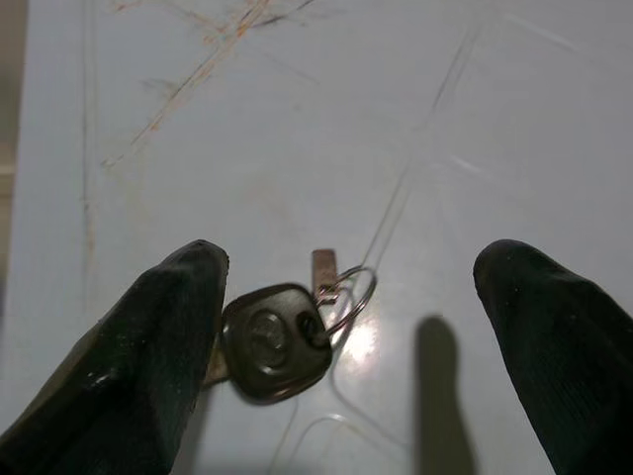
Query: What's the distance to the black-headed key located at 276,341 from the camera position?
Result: The camera is 4.8 in from the black-headed key located at 276,341.
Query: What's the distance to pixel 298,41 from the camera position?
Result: The camera is 7.9 in from pixel 298,41.
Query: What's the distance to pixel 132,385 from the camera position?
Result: The camera is 2.3 in from pixel 132,385.
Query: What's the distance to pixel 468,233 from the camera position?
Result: The camera is 6.2 in from pixel 468,233.
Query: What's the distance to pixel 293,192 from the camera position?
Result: The camera is 6.3 in from pixel 293,192.
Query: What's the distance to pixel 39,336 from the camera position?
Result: The camera is 5.1 in from pixel 39,336.
